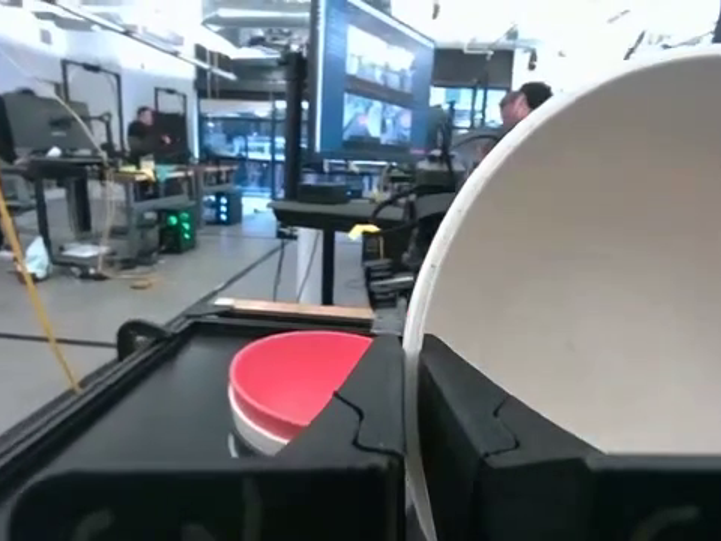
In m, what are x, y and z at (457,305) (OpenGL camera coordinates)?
(0.024, -0.009, -0.119)

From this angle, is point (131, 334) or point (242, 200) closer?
point (131, 334)

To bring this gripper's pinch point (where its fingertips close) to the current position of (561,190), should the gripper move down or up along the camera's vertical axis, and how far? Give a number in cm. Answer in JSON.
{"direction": "up", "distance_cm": 4.1}

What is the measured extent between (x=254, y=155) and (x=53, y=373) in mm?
3525

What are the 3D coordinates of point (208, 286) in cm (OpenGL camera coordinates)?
(-119.7, -12.5, -382.2)

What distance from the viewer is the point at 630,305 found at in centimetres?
14.4

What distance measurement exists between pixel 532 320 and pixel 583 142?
0.159 feet

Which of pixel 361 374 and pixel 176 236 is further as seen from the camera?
pixel 176 236

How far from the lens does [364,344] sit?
0.422 metres

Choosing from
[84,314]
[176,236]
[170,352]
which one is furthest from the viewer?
[176,236]

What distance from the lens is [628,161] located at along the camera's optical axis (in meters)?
0.126

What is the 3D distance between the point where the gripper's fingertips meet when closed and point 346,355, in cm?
31.7

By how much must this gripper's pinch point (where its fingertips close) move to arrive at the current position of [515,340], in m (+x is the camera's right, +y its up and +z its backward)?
(0.032, 0.001, -0.023)

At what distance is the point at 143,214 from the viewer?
4.321 m

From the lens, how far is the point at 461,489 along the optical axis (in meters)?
0.068

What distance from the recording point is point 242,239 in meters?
5.276

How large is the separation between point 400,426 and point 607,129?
0.095 metres

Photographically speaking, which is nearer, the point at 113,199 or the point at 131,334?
the point at 131,334

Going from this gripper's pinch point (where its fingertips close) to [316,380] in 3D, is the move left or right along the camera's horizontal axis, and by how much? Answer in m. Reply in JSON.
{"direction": "left", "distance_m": 0.048}

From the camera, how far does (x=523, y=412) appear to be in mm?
69

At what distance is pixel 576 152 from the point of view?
0.120 meters

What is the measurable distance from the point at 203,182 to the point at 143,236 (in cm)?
134.9

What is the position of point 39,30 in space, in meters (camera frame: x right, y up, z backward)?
(-3.048, 2.277, -4.609)

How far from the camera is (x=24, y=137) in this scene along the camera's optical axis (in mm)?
3744

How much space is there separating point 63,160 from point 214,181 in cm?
178.7

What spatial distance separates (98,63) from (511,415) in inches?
229.11

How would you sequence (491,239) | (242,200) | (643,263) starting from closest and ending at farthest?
1. (491,239)
2. (643,263)
3. (242,200)
